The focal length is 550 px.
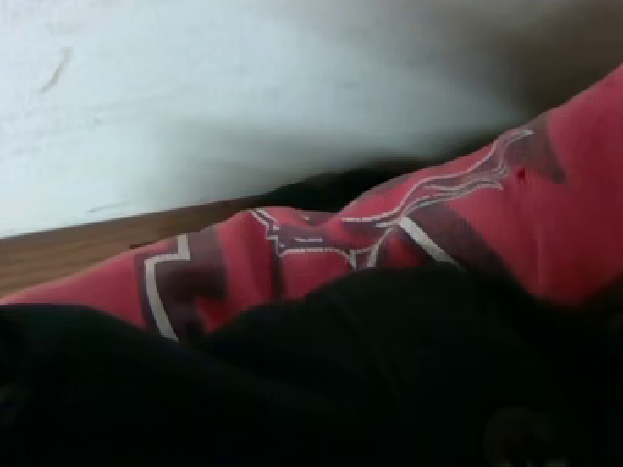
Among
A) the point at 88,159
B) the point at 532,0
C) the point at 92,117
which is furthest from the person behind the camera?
the point at 88,159

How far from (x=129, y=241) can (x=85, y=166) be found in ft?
0.132

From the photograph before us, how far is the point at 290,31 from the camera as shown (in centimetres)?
15.8

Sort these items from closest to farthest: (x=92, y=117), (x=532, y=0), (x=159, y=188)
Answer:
(x=532, y=0)
(x=92, y=117)
(x=159, y=188)

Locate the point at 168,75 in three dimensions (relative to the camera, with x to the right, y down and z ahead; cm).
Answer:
(-4.4, -4.9, 16.8)

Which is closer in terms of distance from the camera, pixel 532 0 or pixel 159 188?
pixel 532 0

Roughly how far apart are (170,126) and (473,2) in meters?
0.106

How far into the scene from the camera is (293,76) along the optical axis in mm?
175

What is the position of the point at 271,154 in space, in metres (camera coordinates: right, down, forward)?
(-0.015, -0.030, 0.212)

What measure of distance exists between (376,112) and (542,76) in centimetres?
5.8

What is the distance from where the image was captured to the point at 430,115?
0.655ft

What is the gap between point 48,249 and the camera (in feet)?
0.777

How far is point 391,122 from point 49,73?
0.375ft

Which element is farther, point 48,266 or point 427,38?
point 48,266

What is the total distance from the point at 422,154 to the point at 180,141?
0.095m

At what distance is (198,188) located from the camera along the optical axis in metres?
0.227

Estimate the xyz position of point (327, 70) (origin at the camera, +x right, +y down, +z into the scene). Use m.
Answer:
(0.005, -0.052, 0.174)

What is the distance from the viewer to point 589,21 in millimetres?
167

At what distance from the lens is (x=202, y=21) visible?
0.151 m

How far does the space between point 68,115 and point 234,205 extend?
7.8 centimetres

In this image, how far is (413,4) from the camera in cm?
15.5

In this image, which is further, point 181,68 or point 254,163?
point 254,163

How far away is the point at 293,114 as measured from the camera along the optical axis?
7.55 inches
